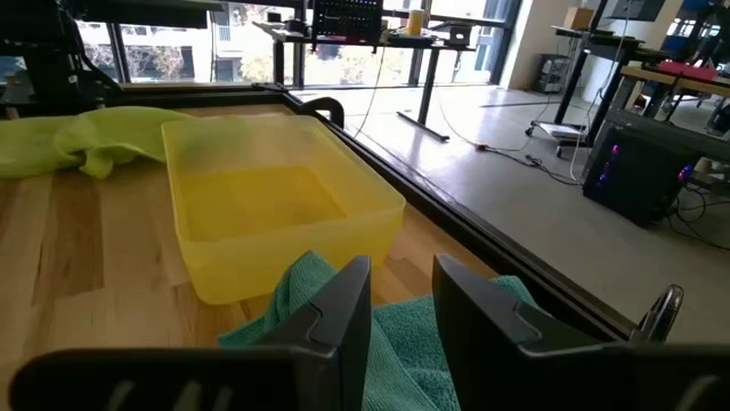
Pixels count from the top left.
For this image, determine the depth of the spot at <609, 34>. Report lengths in millimeters. Use a full sentence. -> From the lens, the spot at <609, 34> is about 3158 millimeters away.
the spot at <126, 202> vs the spot at <340, 248>, which is further away
Use a full sentence. -> Looking at the spot at <126, 202> and the spot at <340, 248>, the one further back is the spot at <126, 202>.
Need to know the nearer one: the spot at <72, 40> or the spot at <642, 144>. Use a full sentence. -> Looking at the spot at <72, 40> and the spot at <642, 144>, the camera sits closer to the spot at <72, 40>.
What's the as-the-crow-flies distance from the spot at <340, 248> to the spot at <72, 40>, in millimeters? Use a full sentence. -> The direct distance between the spot at <340, 248> and the spot at <72, 40> works out to 578 millimeters.
If I'm looking through this camera, how far away is the spot at <489, 322>, in millimeters? Use a full sentence. -> In this image, the depth of the spot at <489, 322> is roughly 67 millimeters.
Depth to the spot at <256, 65>, please. Report lengths in millimeters. Use a full sentence. -> The distance from the camera to the spot at <256, 65> comes out to 3630 millimeters.
Report the point-to-point distance between the spot at <609, 34> and the spot at <642, 144>. Report lengths in millimeters. Use a full sentence. -> The distance separating the spot at <609, 34> and the spot at <642, 144> is roughly 1290 millimeters.
